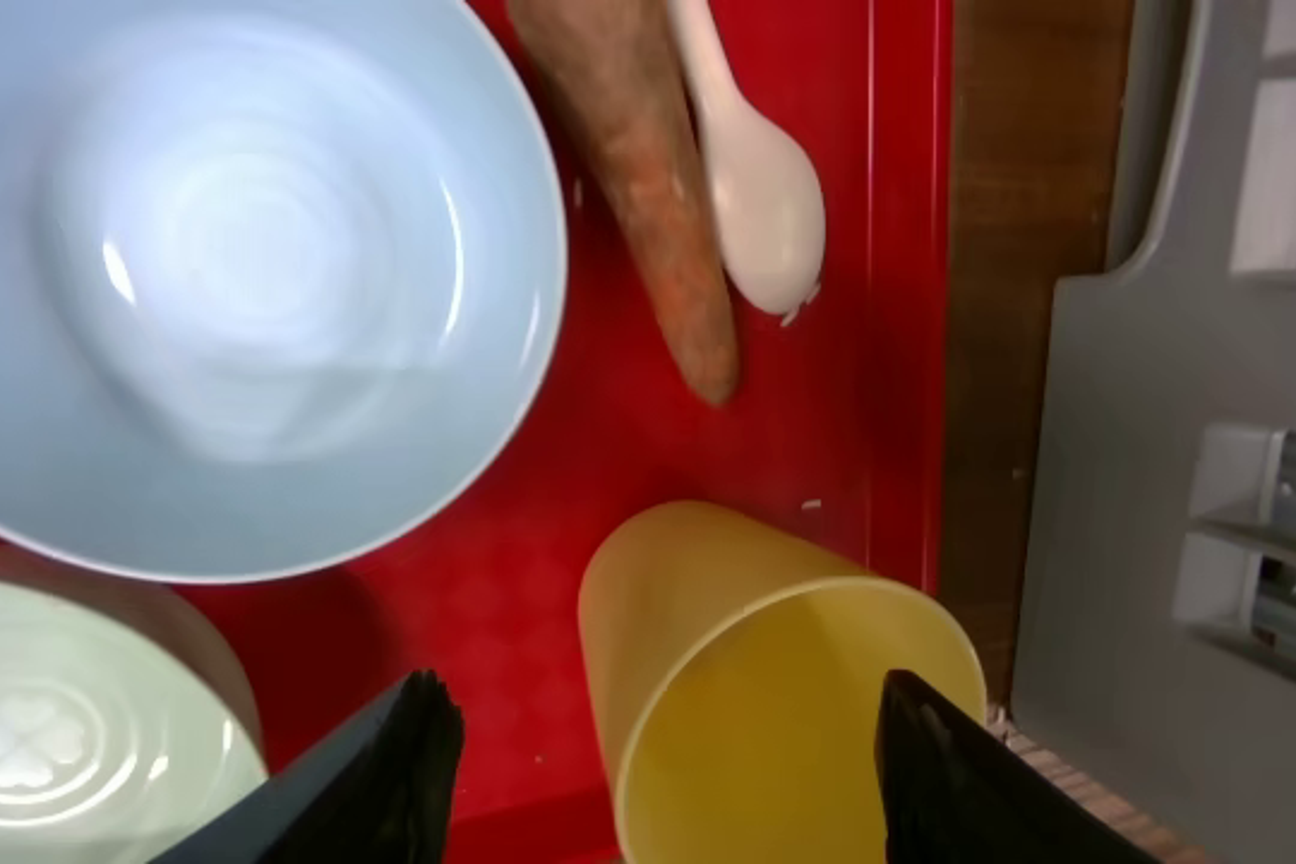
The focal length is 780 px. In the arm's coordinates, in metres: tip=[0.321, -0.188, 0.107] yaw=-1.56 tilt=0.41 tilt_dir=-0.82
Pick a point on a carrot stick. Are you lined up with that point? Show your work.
Carrot stick: pixel (661, 229)
Going straight down, the gripper lands at: (531, 484)
Error right in the image ≈ 0.028 m
Error up in the image ≈ 0.064 m
Image right, in the arm's axes = (cos(yaw), sin(yaw)) = (cos(-1.56), sin(-1.56)) = (0.011, -1.000)
Image up, in the arm's axes = (-sin(yaw), cos(yaw)) = (1.000, 0.011)
Move = error right × image right + error up × image up = 0.028 × (0.011, -1.000) + 0.064 × (1.000, 0.011) = (0.064, -0.027) m
Goal = tip + move = (0.321, -0.188) + (0.064, -0.027) = (0.385, -0.215) m
Distance to move = √(0.064² + (-0.027)²) = 0.069 m
Lined up (within 0.02 m)? 0.069 ≥ 0.02, so no
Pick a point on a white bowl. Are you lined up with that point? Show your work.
White bowl: pixel (212, 262)
Going straight down, the gripper lands at: (531, 484)
Error right in the image ≈ -0.069 m
Error up in the image ≈ 0.055 m
Image right, in the arm's axes = (cos(yaw), sin(yaw)) = (cos(-1.56), sin(-1.56)) = (0.011, -1.000)
Image up, in the arm's axes = (-sin(yaw), cos(yaw)) = (1.000, 0.011)
Move = error right × image right + error up × image up = -0.069 × (0.011, -1.000) + 0.055 × (1.000, 0.011) = (0.054, 0.070) m
Goal = tip + move = (0.321, -0.188) + (0.054, 0.070) = (0.375, -0.118) m
Distance to move = √(0.054² + 0.070²) = 0.088 m
Lined up (within 0.02 m)? 0.088 ≥ 0.02, so no
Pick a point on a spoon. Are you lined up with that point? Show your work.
Spoon: pixel (759, 181)
Going straight down, the gripper lands at: (531, 484)
Error right in the image ≈ 0.056 m
Error up in the image ≈ 0.077 m
Image right, in the arm's axes = (cos(yaw), sin(yaw)) = (cos(-1.56), sin(-1.56)) = (0.011, -1.000)
Image up, in the arm's axes = (-sin(yaw), cos(yaw)) = (1.000, 0.011)
Move = error right × image right + error up × image up = 0.056 × (0.011, -1.000) + 0.077 × (1.000, 0.011) = (0.078, -0.055) m
Goal = tip + move = (0.321, -0.188) + (0.078, -0.055) = (0.399, -0.243) m
Distance to move = √(0.078² + (-0.055)²) = 0.095 m
Lined up (within 0.02 m)? 0.095 ≥ 0.02, so no
